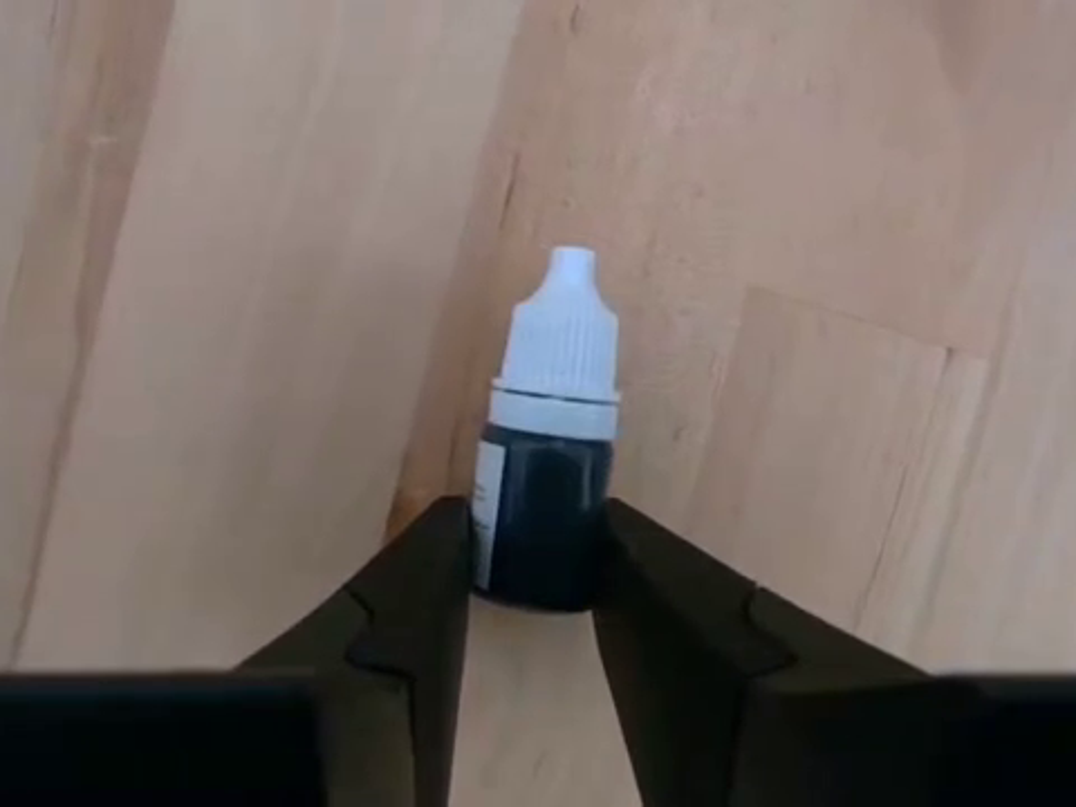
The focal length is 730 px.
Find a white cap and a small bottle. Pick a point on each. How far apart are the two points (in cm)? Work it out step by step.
White cap: at (559, 362), depth: about 9.1 cm
Small bottle: at (543, 449), depth: about 9.0 cm
Gap in the image plane: about 1.1 cm
Depth gap = 9.1 - 9.0 = 0.1 cm
Straight-line distance = sqrt(gap in the image plane^2 + depth gap^2) = sqrt(1.1^2 + 0.1^2) = 1.1 cm
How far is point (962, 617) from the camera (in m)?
0.116
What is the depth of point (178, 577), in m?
0.099
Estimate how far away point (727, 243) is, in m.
0.107
